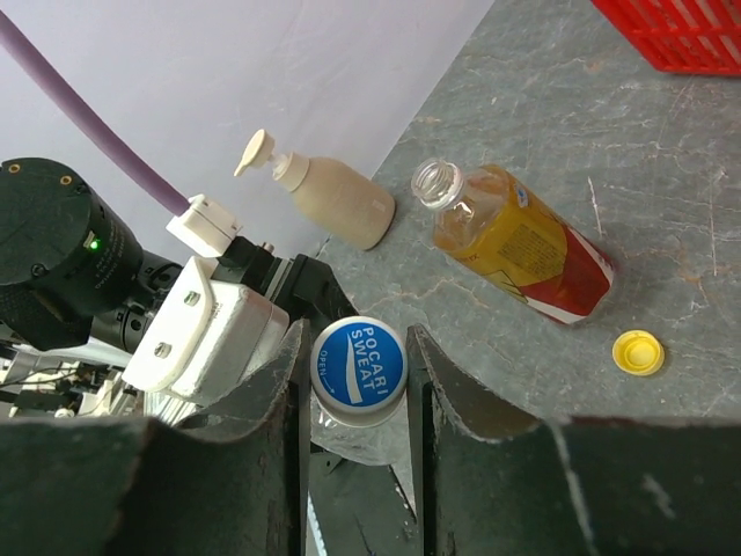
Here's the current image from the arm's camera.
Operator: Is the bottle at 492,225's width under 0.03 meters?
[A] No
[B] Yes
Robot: [A] No
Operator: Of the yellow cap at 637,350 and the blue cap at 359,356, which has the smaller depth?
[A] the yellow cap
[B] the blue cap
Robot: [B] the blue cap
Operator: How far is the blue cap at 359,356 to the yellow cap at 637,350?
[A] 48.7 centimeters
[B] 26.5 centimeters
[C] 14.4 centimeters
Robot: [B] 26.5 centimeters
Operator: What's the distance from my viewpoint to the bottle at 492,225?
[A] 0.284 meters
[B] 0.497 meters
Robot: [A] 0.284 meters
